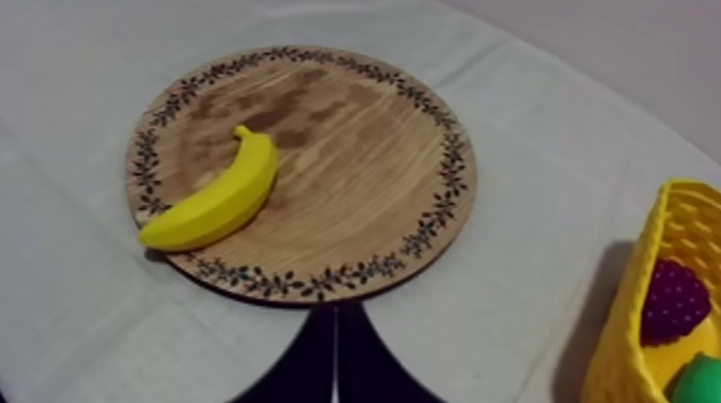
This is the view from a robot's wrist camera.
Q: I'd like the distance from the camera to the dark red bumpy fruit at (676, 302). [centimetres]
A: 30.9 centimeters
Q: Of the two, the basket at (618, 386) and the board at (334, 159), which is closest to the camera?
A: the basket
Q: What is the depth value of the spot at (435, 233)? [centimetres]
A: 36.3 centimeters
Q: does the spot at (84, 242) sit further than 43 centimeters away from the lens
(yes/no)
A: no
Q: what is distance of the spot at (719, 362) to the camera
[centimetres]
A: 27.4 centimeters
Q: Tell me the distance between the camera and the green fruit at (710, 397). [centimetres]
A: 25.4 centimeters
